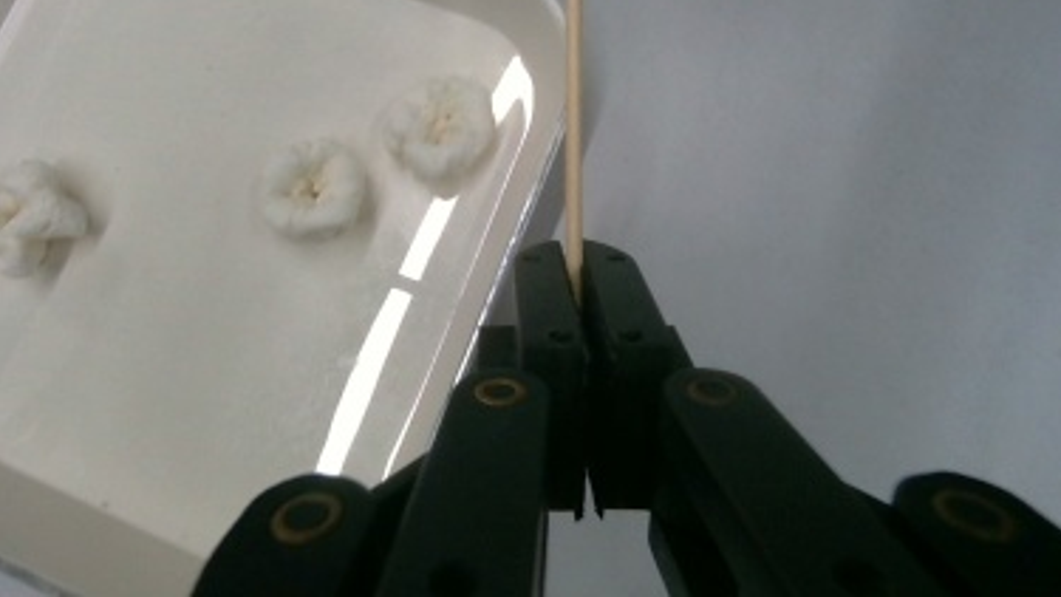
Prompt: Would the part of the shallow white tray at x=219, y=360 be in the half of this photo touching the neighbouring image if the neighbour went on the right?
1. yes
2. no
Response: 2

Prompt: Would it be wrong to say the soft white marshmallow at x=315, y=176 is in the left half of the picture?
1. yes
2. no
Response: 2

